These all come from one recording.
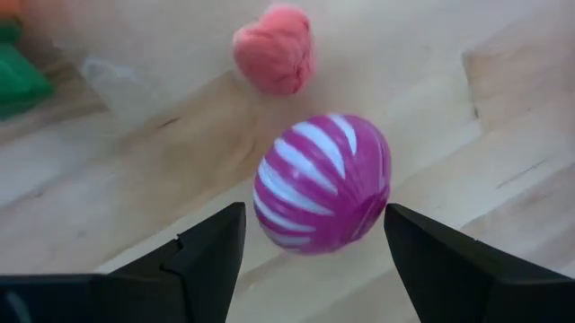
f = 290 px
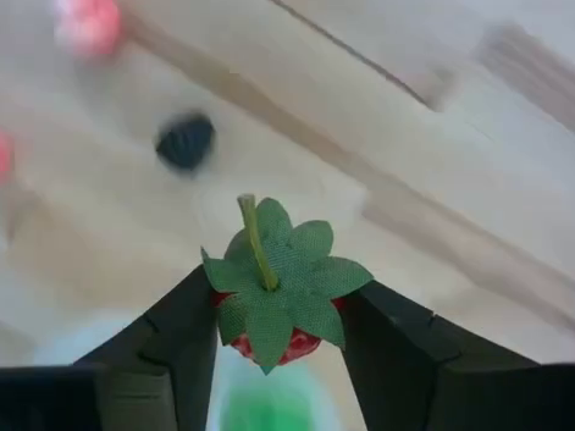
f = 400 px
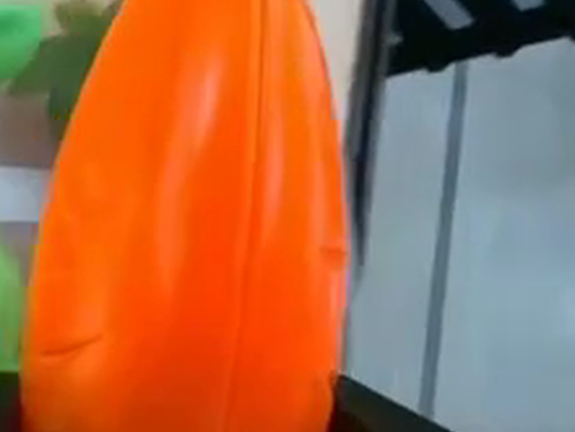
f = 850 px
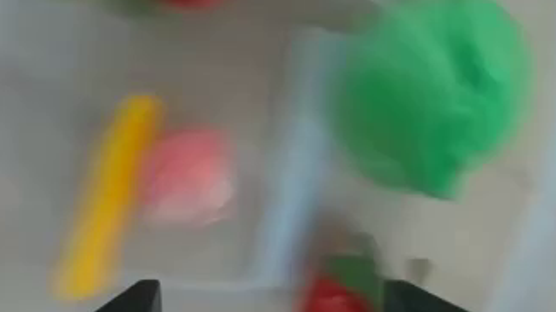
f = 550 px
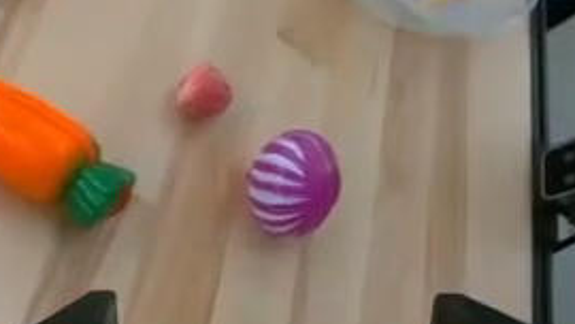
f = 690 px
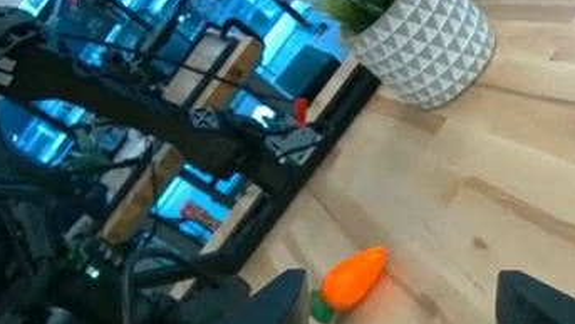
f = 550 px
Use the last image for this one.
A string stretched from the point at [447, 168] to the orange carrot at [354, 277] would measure 14.1 cm.
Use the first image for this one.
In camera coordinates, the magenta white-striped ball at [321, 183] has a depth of 8.7 cm.
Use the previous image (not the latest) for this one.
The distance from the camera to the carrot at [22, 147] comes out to 29.1 cm.
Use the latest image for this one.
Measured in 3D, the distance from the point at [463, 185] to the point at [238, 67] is 143.2 cm.
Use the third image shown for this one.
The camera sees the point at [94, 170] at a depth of 9.0 cm.
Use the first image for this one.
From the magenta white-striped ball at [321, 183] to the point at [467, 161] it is 9.7 cm.
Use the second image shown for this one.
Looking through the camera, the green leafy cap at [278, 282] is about 10.3 cm away.
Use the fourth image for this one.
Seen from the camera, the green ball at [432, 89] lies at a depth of 15.2 cm.
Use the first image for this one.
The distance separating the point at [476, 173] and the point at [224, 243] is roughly 13.2 cm.
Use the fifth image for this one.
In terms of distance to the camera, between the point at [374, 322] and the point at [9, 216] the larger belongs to the point at [374, 322].
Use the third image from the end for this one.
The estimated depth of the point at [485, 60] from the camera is 15.8 cm.
